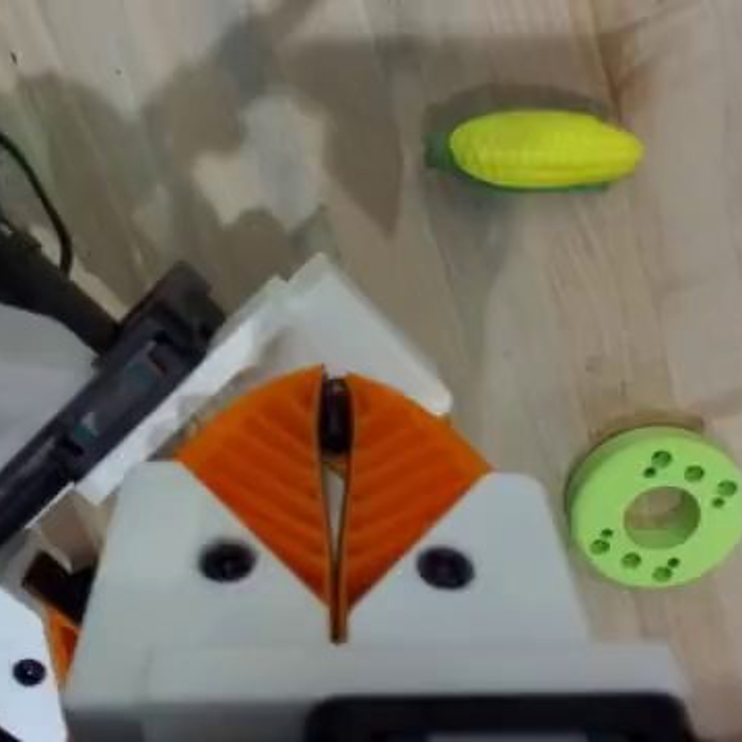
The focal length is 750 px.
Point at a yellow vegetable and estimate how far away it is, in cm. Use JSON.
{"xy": [532, 151], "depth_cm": 30.9}
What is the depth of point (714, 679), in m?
0.425
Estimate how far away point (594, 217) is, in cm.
34.7
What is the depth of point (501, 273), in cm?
35.7
